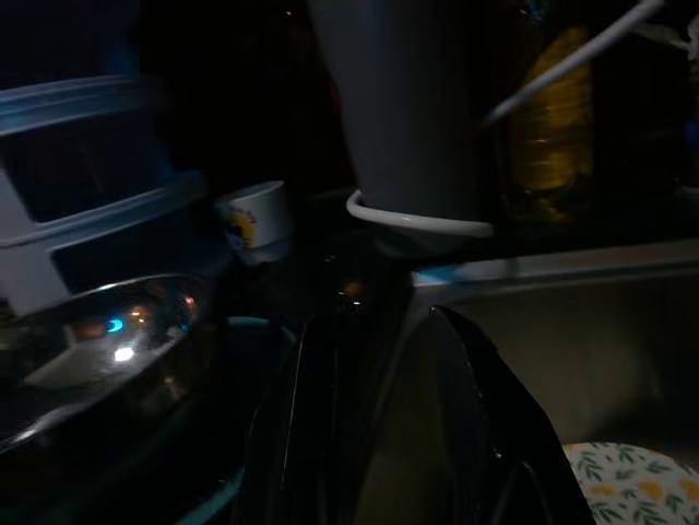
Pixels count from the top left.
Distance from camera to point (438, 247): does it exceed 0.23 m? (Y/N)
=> Y.
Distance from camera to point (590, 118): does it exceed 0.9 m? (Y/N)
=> N.
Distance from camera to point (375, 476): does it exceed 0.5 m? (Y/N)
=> N.
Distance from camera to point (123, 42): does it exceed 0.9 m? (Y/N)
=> N.
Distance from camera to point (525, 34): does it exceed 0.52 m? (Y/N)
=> N.
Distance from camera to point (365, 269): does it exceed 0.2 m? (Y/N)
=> Y.
